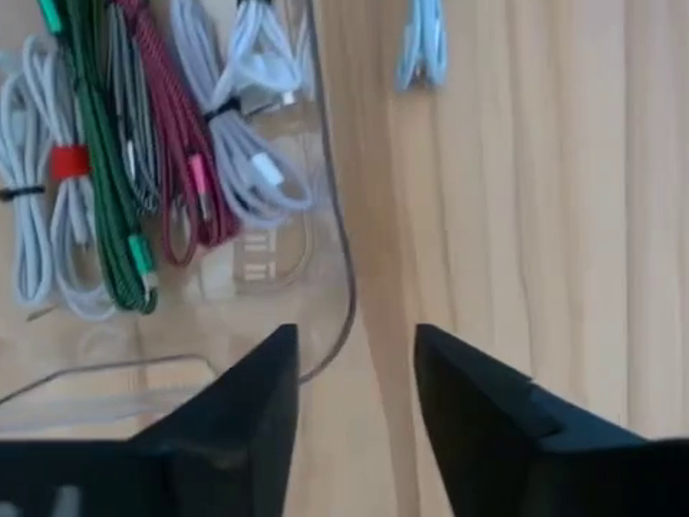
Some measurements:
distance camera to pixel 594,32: 23.5 centimeters
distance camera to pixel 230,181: 22.7 centimeters
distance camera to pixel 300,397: 25.1 centimeters
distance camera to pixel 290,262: 24.1 centimeters
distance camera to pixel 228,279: 24.1 centimeters
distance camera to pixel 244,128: 22.8 centimeters
